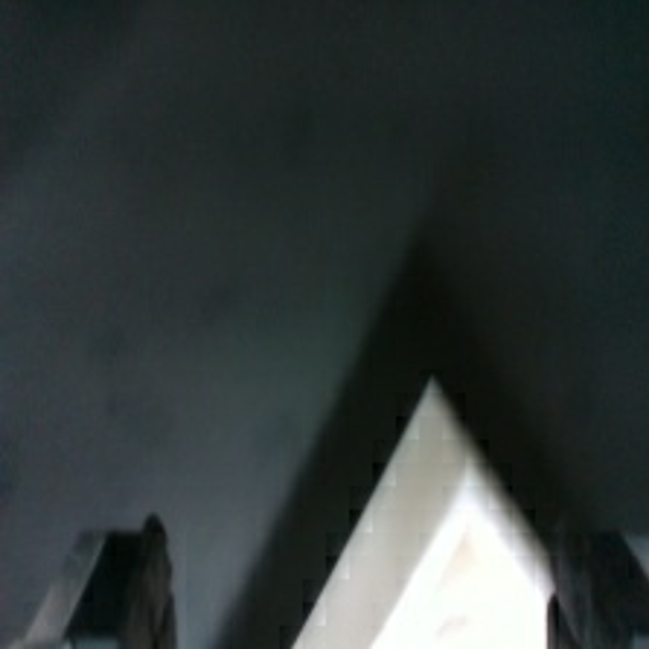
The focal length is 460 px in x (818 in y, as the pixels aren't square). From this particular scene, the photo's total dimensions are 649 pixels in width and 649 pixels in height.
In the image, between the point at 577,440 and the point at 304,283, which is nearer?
the point at 304,283

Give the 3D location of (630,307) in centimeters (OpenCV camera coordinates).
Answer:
(10.5, -0.3, 15.7)

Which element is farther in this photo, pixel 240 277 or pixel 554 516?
pixel 554 516

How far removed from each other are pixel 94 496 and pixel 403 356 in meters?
0.101

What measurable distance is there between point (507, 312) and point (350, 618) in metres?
0.077

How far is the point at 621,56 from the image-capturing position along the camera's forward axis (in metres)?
0.142

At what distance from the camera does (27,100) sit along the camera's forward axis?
126 millimetres

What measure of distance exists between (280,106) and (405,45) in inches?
1.50

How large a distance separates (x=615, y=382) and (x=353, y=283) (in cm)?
9.6

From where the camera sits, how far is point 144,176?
13.3cm

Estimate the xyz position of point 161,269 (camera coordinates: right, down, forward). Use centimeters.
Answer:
(-4.8, -0.9, 13.8)

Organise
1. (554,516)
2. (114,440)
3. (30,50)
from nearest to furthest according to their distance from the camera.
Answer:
(30,50), (114,440), (554,516)

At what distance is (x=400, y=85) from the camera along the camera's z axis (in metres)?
0.136

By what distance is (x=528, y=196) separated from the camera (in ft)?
0.479

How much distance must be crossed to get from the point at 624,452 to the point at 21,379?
202mm

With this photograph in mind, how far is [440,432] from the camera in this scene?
0.497 ft

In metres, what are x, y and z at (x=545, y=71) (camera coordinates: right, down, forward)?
(0.068, -0.044, 0.140)

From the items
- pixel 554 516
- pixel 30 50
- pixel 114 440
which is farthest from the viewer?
pixel 554 516

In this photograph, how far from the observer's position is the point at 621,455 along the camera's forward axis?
0.546 feet

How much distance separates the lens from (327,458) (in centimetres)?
15.4

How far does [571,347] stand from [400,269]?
2.49 inches

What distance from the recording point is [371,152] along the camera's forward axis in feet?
0.454
